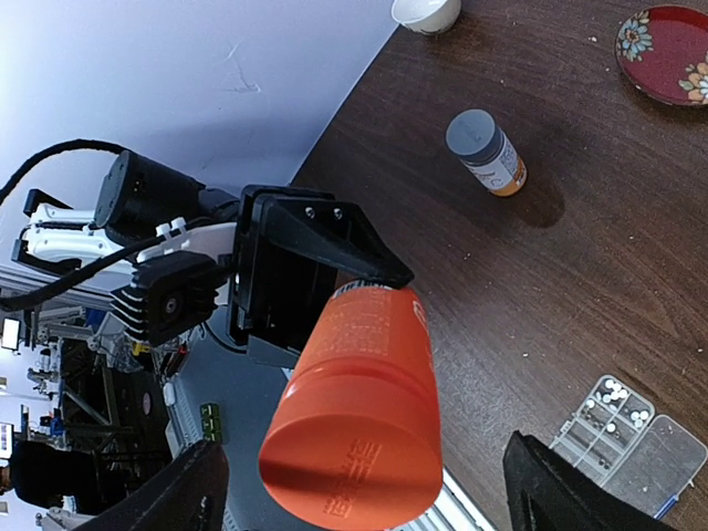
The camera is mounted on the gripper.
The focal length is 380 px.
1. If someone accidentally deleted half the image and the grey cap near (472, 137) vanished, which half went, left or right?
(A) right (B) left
A
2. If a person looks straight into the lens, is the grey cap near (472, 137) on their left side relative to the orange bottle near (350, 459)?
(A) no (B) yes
B
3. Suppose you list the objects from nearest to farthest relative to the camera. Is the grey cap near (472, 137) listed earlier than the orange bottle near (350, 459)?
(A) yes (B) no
B
